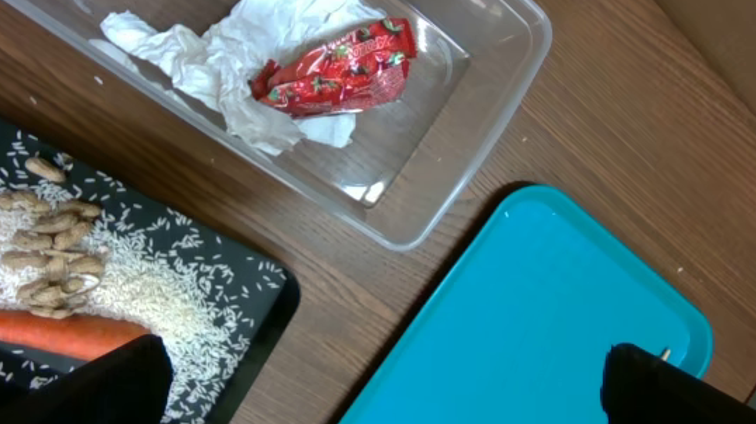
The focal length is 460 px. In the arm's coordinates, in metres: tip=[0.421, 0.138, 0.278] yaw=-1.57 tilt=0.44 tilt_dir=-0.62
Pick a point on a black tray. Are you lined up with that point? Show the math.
Black tray: at (269, 305)
Going straight down, the gripper lands at: (294, 206)
Error right in the picture ~ -0.022 m
Error up in the picture ~ -0.080 m
Picture right, in the arm's axes = (cos(yaw), sin(yaw)) = (cos(-1.57), sin(-1.57)) = (0.001, -1.000)
Picture up, in the arm's axes = (-sin(yaw), cos(yaw)) = (1.000, 0.001)
Move = error right * picture right + error up * picture up = -0.022 * (0.001, -1.000) + (-0.080) * (1.000, 0.001) = (-0.080, 0.022) m
Target = tip + move = (0.421, 0.138) + (-0.080, 0.022) = (0.341, 0.160) m
Length of the move = sqrt((-0.080)**2 + 0.022**2) = 0.083 m
Lined up (within 0.02 m)? 0.083 >= 0.02, so no
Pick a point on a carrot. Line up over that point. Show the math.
Carrot: at (82, 337)
Going straight down, the gripper lands at: (294, 206)
Error right in the picture ~ -0.151 m
Error up in the picture ~ -0.089 m
Picture right, in the arm's axes = (cos(yaw), sin(yaw)) = (cos(-1.57), sin(-1.57)) = (0.001, -1.000)
Picture up, in the arm's axes = (-sin(yaw), cos(yaw)) = (1.000, 0.001)
Move = error right * picture right + error up * picture up = -0.151 * (0.001, -1.000) + (-0.089) * (1.000, 0.001) = (-0.089, 0.151) m
Target = tip + move = (0.421, 0.138) + (-0.089, 0.151) = (0.332, 0.289) m
Length of the move = sqrt((-0.089)**2 + 0.151**2) = 0.175 m
Lined up to begin with (within 0.02 m)? 0.175 >= 0.02, so no
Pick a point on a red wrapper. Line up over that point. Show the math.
Red wrapper: at (347, 77)
Going straight down, the gripper lands at: (294, 206)
Error right in the picture ~ 0.032 m
Error up in the picture ~ 0.093 m
Picture right, in the arm's axes = (cos(yaw), sin(yaw)) = (cos(-1.57), sin(-1.57)) = (0.001, -1.000)
Picture up, in the arm's axes = (-sin(yaw), cos(yaw)) = (1.000, 0.001)
Move = error right * picture right + error up * picture up = 0.032 * (0.001, -1.000) + 0.093 * (1.000, 0.001) = (0.093, -0.032) m
Target = tip + move = (0.421, 0.138) + (0.093, -0.032) = (0.514, 0.106) m
Length of the move = sqrt(0.093**2 + (-0.032)**2) = 0.098 m
Lined up to begin with (within 0.02 m)? 0.098 >= 0.02, so no
